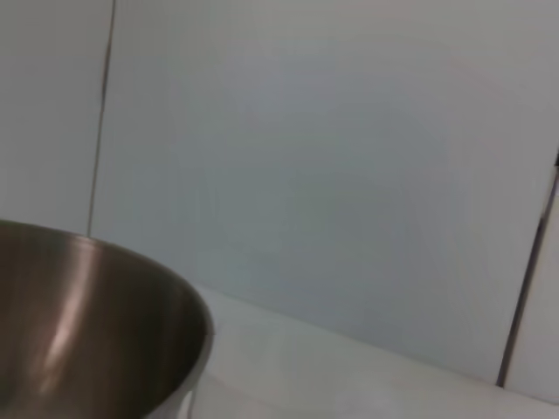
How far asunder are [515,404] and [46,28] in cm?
52.3

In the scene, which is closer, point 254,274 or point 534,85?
point 534,85

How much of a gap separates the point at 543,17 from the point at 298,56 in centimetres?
18.1

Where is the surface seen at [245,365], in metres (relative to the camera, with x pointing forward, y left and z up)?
(0.381, 0.028, -0.111)

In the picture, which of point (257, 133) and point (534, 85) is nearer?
point (534, 85)

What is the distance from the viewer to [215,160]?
0.485 metres

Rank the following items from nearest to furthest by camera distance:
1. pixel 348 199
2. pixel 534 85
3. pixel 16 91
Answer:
pixel 534 85 < pixel 348 199 < pixel 16 91

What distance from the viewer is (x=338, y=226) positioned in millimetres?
445

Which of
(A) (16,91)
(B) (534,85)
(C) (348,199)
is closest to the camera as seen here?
(B) (534,85)

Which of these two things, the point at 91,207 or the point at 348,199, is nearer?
the point at 348,199

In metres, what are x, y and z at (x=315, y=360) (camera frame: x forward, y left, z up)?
(0.407, -0.023, -0.115)

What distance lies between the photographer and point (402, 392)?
0.381m

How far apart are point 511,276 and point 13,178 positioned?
1.621 ft

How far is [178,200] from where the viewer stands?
510mm

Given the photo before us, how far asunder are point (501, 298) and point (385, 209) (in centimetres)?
10.8

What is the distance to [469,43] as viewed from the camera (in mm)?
382

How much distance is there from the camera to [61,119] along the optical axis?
53.5 centimetres

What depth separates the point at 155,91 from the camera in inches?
19.70

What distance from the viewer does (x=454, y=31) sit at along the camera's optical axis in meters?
0.384

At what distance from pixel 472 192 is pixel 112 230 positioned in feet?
1.166

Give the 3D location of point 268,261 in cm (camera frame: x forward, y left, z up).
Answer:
(47.8, 1.5, -4.6)

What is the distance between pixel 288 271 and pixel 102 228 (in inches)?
8.43

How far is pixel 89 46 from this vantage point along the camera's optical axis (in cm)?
51.0
